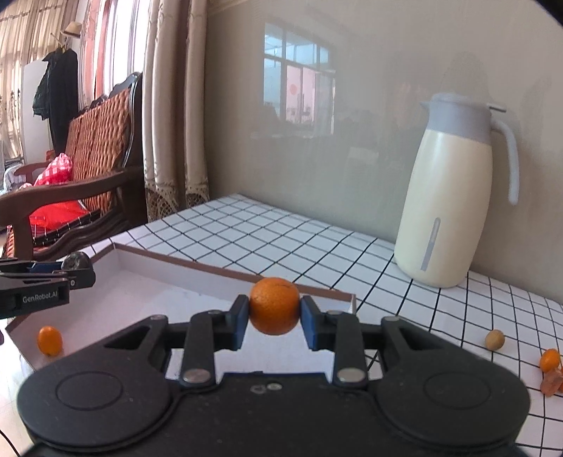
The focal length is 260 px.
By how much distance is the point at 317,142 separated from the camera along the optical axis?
506mm

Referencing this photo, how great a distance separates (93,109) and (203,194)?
1.000 m

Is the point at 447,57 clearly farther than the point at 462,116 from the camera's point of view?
Yes

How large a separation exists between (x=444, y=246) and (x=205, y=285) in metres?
0.319

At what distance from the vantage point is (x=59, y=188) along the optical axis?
518mm

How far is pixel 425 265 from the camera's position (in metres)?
0.329

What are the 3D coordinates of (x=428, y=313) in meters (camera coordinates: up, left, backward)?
(-0.096, -0.198, -0.290)

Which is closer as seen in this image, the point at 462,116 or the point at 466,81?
the point at 462,116

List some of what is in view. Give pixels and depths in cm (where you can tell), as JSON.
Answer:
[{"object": "tan round fruit", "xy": [494, 339]}, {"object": "dark fruit", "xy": [76, 261], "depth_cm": 20.2}, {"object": "small orange fruit", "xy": [550, 360]}, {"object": "white tiled table", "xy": [281, 229], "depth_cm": 50.2}]

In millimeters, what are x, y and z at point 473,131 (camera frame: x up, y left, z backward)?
(139, -252, -244)

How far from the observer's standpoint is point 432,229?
309 millimetres

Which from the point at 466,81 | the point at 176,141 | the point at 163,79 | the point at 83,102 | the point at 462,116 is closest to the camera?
the point at 462,116

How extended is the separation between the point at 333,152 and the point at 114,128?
77.4 cm

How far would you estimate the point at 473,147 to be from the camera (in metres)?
0.250

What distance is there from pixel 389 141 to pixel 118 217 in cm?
81.4

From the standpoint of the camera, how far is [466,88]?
0.292m

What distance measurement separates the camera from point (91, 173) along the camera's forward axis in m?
0.930

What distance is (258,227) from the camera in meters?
0.503
